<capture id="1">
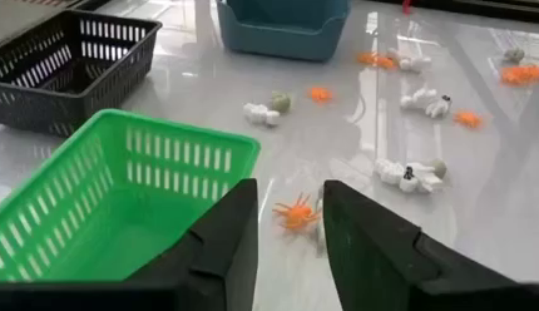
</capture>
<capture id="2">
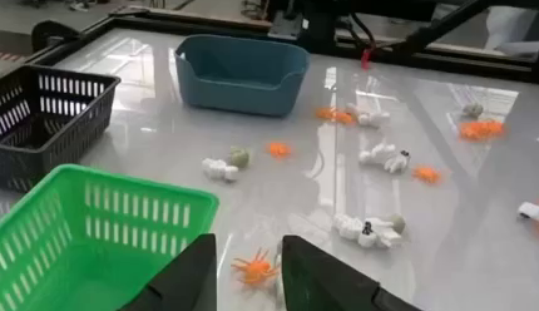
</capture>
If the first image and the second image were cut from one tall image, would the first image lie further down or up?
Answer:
down
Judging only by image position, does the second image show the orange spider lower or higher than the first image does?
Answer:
lower
